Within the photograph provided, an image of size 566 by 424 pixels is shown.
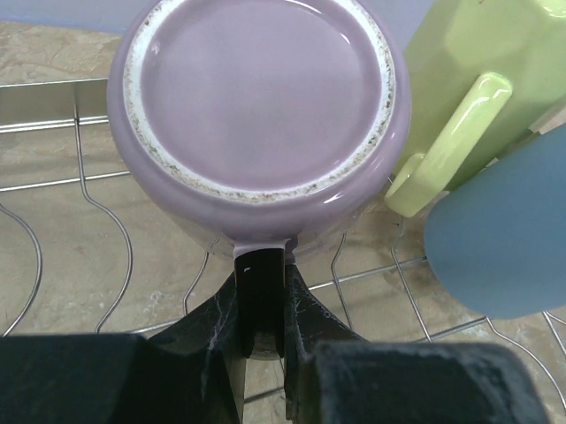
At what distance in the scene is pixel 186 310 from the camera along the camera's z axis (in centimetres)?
20.3

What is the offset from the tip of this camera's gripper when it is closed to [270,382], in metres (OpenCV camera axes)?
(-0.002, 0.071, 0.049)

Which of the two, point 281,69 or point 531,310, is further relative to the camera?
point 531,310

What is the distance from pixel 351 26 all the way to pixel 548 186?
9.3 centimetres

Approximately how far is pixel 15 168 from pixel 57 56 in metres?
0.099

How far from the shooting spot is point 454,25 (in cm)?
14.1

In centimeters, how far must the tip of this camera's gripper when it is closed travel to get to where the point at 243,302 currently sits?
4.7

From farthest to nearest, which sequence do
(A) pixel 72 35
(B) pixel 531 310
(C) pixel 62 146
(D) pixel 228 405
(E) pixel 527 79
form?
(A) pixel 72 35, (C) pixel 62 146, (B) pixel 531 310, (E) pixel 527 79, (D) pixel 228 405

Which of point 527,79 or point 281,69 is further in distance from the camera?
point 527,79

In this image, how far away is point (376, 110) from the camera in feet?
0.291

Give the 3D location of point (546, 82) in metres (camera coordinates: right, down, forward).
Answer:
(0.101, -0.052, 0.132)

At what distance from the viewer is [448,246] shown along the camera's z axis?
0.571ft

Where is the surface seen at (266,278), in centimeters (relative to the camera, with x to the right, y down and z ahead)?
(-0.6, 1.7, 9.3)

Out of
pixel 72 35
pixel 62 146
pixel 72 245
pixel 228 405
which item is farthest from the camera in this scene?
pixel 72 35

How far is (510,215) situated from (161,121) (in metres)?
0.135

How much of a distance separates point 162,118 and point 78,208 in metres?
0.169

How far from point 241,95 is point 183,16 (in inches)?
1.10

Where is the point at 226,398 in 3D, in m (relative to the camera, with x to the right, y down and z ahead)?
(-0.013, 0.040, 0.074)

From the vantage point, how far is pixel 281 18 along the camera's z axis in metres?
0.095

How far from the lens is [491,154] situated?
0.173m

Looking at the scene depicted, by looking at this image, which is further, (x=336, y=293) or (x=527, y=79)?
(x=336, y=293)

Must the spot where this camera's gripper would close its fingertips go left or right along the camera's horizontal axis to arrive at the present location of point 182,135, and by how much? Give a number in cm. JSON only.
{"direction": "left", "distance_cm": 1.7}

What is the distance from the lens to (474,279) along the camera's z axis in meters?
0.166

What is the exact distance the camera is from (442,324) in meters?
0.229

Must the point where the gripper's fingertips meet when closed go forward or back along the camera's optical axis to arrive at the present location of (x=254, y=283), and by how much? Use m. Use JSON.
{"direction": "back", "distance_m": 0.055}

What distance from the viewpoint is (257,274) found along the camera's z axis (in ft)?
0.302

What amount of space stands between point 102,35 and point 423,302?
0.320m
